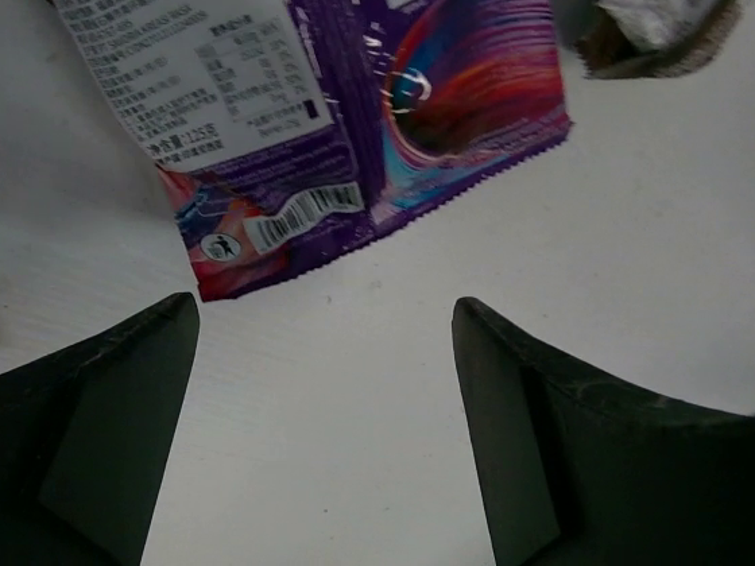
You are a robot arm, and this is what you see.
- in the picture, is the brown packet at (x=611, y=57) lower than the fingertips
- nope
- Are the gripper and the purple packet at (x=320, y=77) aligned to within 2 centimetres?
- nope
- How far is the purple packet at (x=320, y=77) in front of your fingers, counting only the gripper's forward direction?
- 2.8 centimetres
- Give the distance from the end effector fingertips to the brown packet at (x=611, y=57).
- 11.5 centimetres
